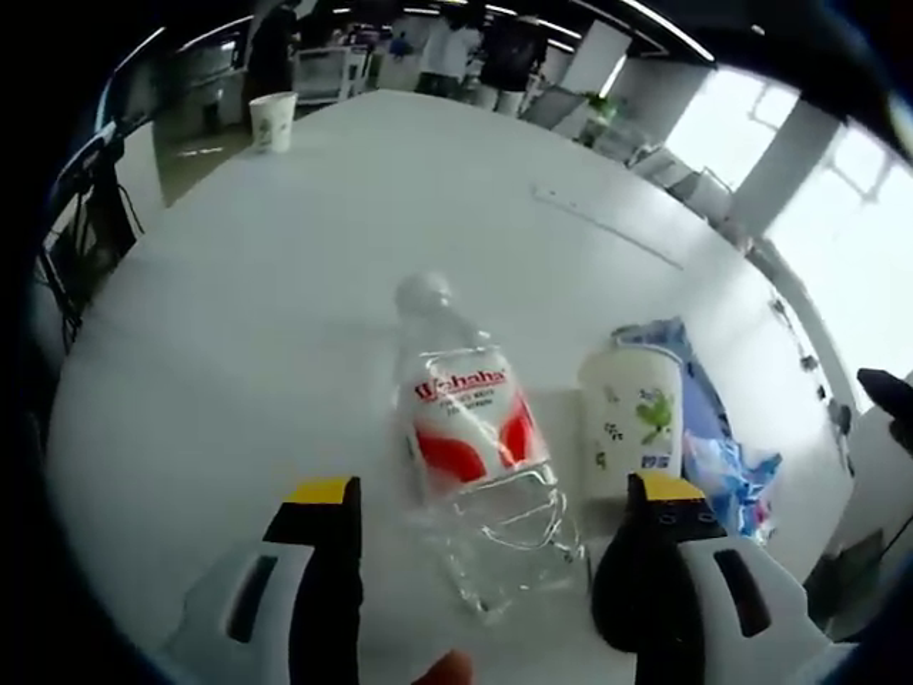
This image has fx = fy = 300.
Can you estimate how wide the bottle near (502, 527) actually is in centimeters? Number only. 4.9
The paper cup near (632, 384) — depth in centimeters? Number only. 14.6
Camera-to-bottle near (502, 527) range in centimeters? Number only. 13.9
